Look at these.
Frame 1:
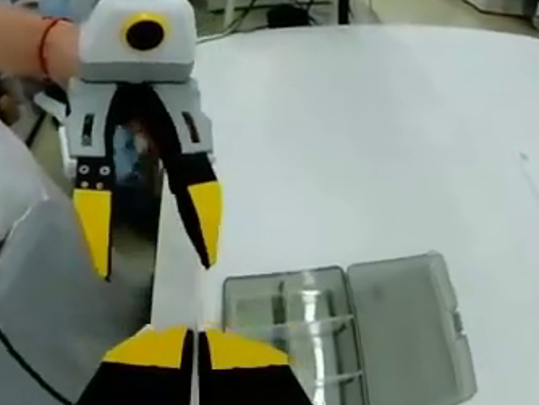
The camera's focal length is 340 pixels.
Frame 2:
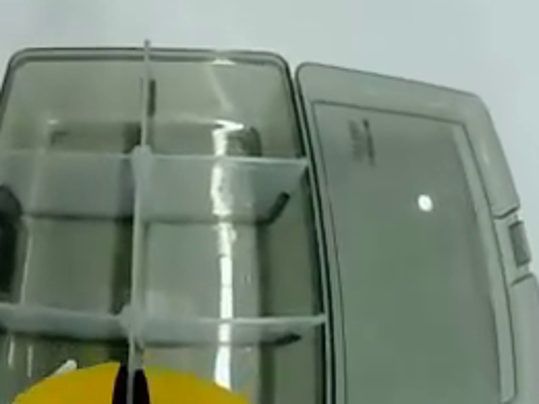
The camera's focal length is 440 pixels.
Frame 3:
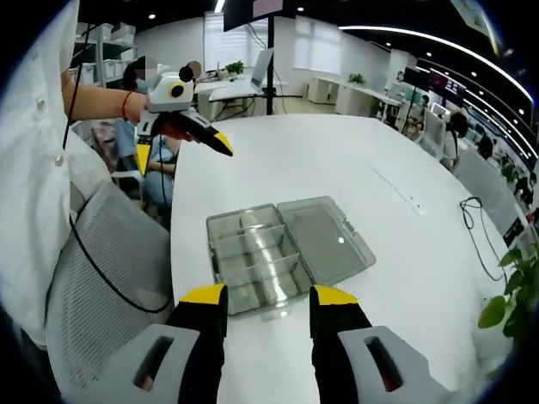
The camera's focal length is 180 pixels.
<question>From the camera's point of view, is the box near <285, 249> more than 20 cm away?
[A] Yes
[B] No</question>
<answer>[A]</answer>
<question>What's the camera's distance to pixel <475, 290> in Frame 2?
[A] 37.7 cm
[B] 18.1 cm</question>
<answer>[B]</answer>
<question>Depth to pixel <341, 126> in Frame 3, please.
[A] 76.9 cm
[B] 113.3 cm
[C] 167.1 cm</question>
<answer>[A]</answer>
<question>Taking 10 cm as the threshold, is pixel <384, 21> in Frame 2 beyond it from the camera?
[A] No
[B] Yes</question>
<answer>[B]</answer>
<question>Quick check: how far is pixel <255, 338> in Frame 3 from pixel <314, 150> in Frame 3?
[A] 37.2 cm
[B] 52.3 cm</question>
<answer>[B]</answer>
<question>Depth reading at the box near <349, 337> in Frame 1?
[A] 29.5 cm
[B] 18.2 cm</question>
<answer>[A]</answer>
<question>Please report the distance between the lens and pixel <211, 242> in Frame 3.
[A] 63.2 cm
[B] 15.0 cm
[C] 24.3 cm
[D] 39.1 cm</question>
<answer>[C]</answer>
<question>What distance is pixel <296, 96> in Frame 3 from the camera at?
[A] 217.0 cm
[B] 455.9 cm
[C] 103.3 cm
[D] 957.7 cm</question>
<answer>[B]</answer>
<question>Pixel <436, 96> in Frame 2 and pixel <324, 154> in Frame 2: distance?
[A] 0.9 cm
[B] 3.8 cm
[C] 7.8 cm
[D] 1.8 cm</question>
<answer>[C]</answer>
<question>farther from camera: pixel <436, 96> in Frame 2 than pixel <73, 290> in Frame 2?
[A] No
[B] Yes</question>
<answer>[B]</answer>
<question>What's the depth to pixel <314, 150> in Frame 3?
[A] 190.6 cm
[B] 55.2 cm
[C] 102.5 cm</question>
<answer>[B]</answer>
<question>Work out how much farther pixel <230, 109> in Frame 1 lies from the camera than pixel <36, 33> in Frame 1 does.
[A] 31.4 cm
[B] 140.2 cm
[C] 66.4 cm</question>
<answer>[A]</answer>
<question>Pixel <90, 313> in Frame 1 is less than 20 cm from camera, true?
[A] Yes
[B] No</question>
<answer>[B]</answer>
